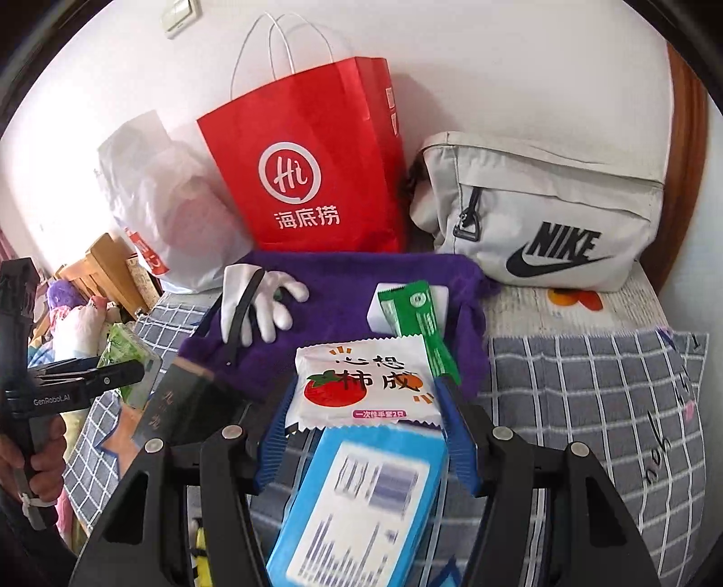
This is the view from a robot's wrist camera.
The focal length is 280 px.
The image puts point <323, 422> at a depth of 8.6 centimetres.
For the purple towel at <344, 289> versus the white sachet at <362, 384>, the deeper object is the purple towel.
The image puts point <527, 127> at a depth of 28.0 centimetres.
